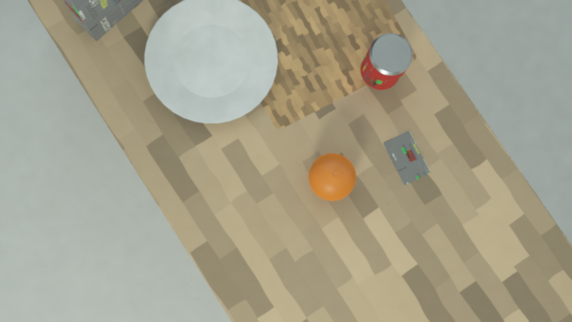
please estimate depth for the can located at [386, 61] -> 1.30 m
How far off is the surface at [44, 276] from whoever took this picture? -> 2.12 m
The surface at [539, 243] — depth? -> 1.38 m
